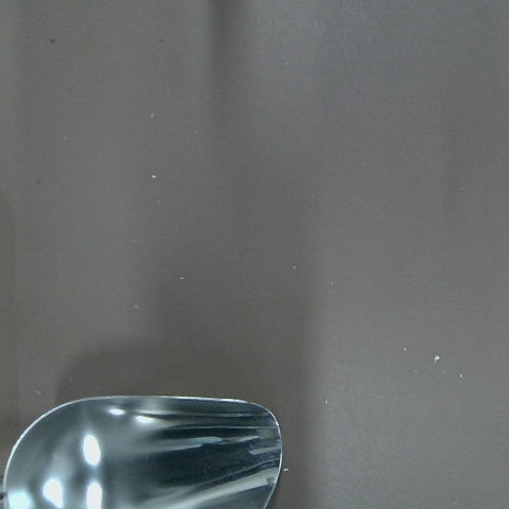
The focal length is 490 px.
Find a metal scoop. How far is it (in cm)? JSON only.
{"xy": [116, 451], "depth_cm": 28.6}
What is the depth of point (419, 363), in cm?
29.6
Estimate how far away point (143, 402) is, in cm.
28.4
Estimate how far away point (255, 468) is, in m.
0.297
